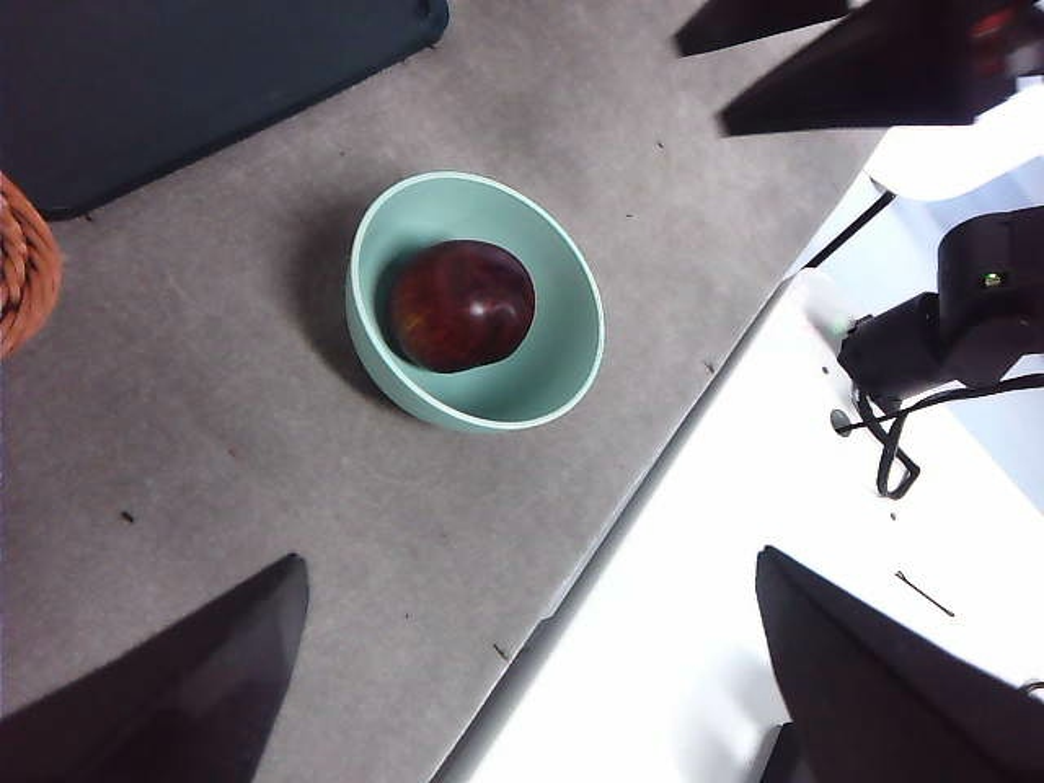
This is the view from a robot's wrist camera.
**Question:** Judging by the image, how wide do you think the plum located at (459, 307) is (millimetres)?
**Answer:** Around 65 millimetres, I'd say.

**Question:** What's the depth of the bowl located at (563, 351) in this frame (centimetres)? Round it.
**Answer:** About 36 centimetres.

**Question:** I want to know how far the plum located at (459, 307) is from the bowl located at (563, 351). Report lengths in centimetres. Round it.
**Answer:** Roughly 7 centimetres in a straight line.

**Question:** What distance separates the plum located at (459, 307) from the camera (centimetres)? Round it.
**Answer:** I'd estimate 31 centimetres.

